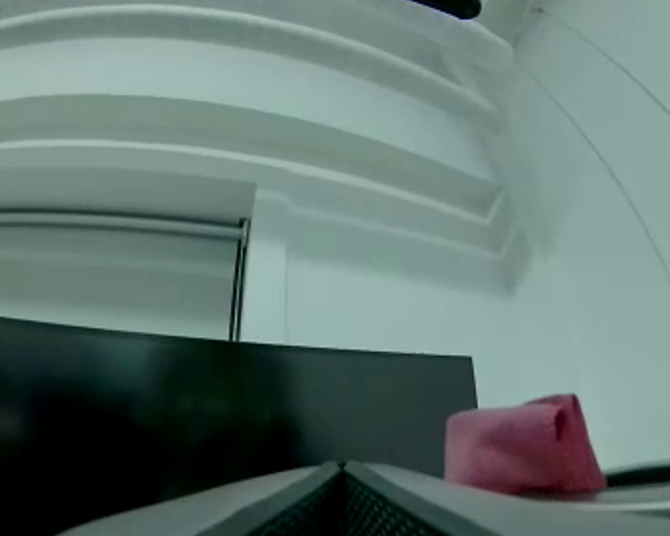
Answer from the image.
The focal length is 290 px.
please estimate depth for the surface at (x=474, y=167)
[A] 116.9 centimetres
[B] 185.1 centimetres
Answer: A
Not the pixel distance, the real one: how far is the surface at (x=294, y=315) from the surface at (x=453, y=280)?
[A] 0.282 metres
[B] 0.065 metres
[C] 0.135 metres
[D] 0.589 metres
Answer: D
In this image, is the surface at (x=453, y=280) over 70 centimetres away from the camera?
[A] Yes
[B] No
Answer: A
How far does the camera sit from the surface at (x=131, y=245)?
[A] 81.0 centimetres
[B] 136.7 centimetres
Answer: A
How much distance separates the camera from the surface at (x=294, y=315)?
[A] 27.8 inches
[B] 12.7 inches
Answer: A
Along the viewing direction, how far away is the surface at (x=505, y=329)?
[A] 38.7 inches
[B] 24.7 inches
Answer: A
